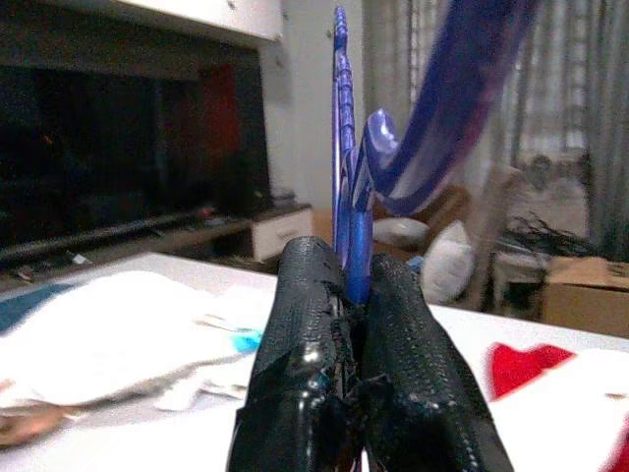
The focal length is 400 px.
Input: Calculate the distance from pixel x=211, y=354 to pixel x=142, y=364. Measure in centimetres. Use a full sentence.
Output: From pixel x=211, y=354 to pixel x=142, y=364 it is 8.2 centimetres.
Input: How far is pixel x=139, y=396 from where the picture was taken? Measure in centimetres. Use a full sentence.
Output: The range from the camera to pixel x=139, y=396 is 49.5 centimetres.
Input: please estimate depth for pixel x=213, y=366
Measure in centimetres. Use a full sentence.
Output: In this image, the depth of pixel x=213, y=366 is roughly 48.6 centimetres.
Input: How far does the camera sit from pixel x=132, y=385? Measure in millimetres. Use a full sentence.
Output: In camera coordinates, pixel x=132, y=385 has a depth of 463 millimetres.
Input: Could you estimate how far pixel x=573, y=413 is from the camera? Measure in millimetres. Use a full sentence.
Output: From where the picture was taken, pixel x=573, y=413 is about 329 millimetres away.
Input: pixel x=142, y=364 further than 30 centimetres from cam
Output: Yes
